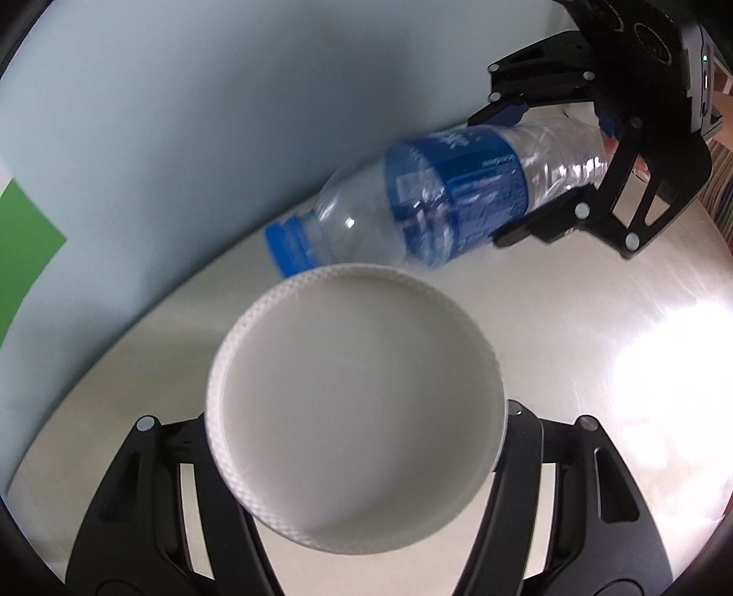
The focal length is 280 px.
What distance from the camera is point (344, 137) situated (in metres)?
0.182

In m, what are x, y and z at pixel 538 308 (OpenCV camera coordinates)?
(0.097, 0.011, 0.138)

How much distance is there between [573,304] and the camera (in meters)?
0.138

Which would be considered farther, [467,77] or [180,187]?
[467,77]

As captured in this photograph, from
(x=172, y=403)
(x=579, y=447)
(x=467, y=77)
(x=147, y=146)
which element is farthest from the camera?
(x=467, y=77)

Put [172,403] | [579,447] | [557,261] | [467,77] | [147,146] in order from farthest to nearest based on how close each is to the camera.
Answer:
1. [467,77]
2. [557,261]
3. [172,403]
4. [147,146]
5. [579,447]

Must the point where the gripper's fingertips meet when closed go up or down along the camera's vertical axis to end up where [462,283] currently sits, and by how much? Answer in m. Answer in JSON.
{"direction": "up", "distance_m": 0.038}

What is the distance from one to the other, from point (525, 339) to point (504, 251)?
54 millimetres

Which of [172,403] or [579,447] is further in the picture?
[172,403]

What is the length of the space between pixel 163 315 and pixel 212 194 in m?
0.081

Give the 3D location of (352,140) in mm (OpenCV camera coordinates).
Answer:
(-11, -110, 189)

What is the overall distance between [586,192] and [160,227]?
0.230 metres

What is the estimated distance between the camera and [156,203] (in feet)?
0.403

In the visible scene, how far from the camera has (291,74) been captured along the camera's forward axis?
120 millimetres

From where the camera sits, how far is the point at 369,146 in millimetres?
203

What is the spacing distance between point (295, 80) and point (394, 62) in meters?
0.076

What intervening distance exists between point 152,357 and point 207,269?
0.217 ft

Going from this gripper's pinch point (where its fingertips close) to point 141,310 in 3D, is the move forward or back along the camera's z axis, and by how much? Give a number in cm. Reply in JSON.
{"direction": "forward", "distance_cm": 2.9}

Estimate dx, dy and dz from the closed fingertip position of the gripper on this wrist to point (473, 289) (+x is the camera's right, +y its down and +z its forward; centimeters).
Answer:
(5.7, -3.4, 1.4)

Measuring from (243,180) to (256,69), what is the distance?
0.072m

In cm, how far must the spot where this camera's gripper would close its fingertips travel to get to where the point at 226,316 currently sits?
8.0

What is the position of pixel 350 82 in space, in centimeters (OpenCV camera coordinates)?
(-1.1, -13.3, 14.6)

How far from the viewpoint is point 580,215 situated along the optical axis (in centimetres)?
9.7

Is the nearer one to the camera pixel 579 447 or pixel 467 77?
pixel 579 447

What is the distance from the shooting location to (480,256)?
0.502ft

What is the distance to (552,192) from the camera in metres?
0.101

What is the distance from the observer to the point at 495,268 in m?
0.149
